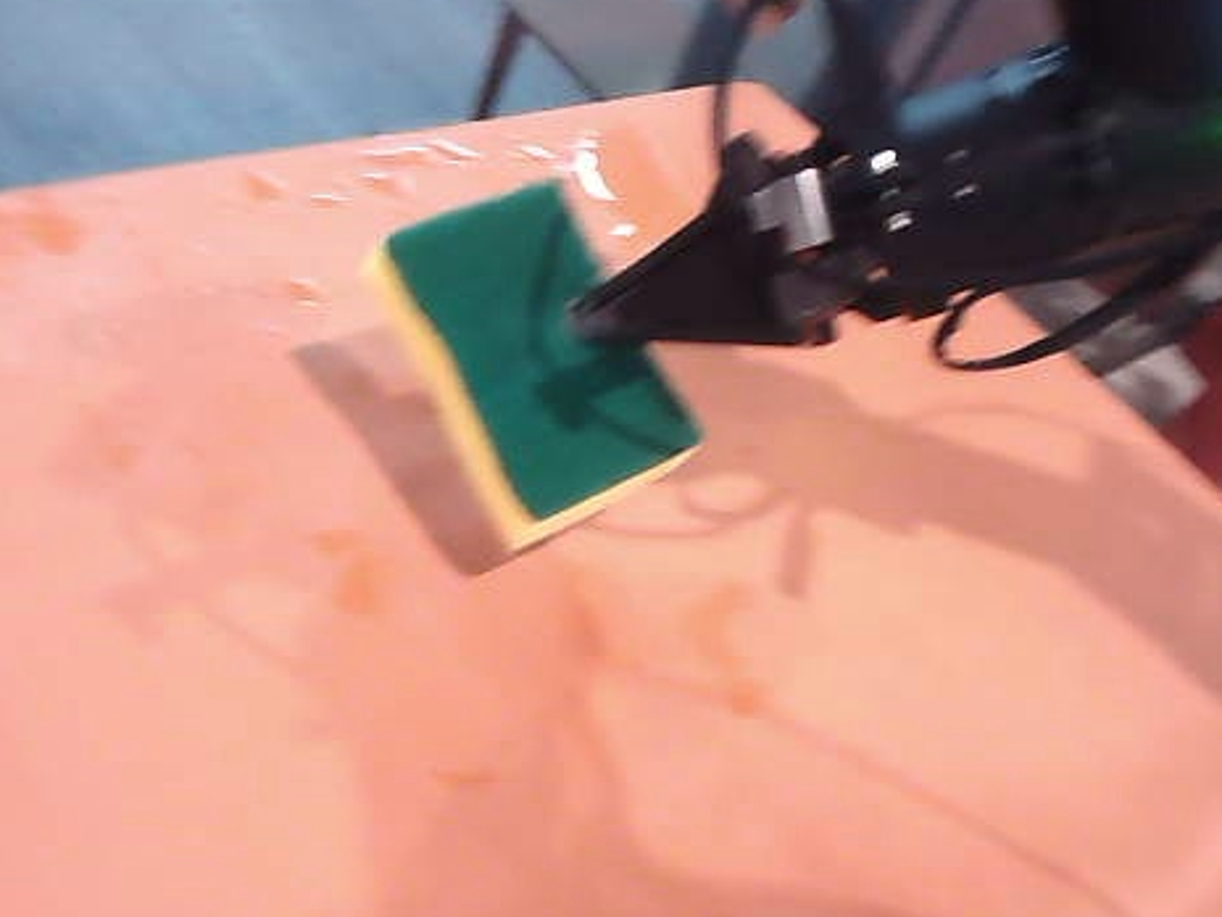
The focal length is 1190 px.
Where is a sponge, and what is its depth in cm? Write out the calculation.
Location: (562, 420)
Opposite edges: (461, 209), (607, 501)
Size in pixels = √((607 − 461)² + (501 − 209)²) = 326 px
True size ≈ 10.4 cm
Distance = focal length × true size / size in pixels = 1190 × 10.4 / 326 = 38.0 cm
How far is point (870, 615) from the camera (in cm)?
46.1
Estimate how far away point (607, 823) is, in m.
0.367
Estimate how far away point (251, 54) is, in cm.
176.7
